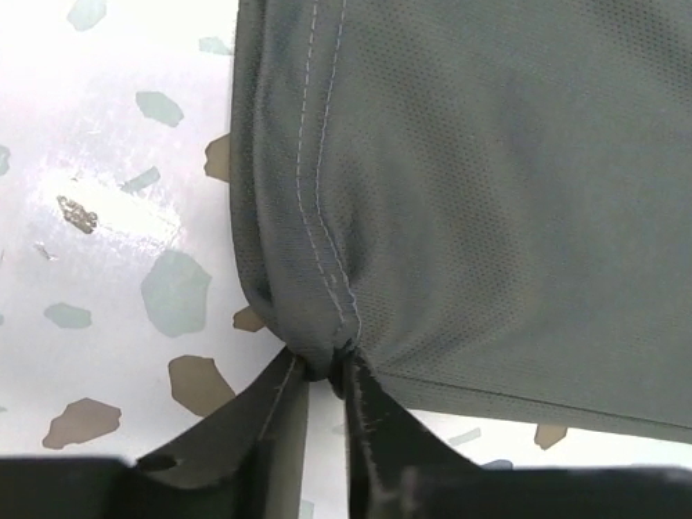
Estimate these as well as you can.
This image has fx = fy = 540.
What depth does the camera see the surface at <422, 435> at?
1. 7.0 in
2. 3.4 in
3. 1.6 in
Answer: 2
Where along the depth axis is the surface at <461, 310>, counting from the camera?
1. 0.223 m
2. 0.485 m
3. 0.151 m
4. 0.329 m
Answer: 3
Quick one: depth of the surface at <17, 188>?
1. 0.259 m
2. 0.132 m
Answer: 2
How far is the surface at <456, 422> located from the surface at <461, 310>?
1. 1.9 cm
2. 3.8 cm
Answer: 2
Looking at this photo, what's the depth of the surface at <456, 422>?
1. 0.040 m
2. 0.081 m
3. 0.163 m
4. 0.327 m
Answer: 3
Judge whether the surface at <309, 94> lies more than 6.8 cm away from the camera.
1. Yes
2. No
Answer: 1
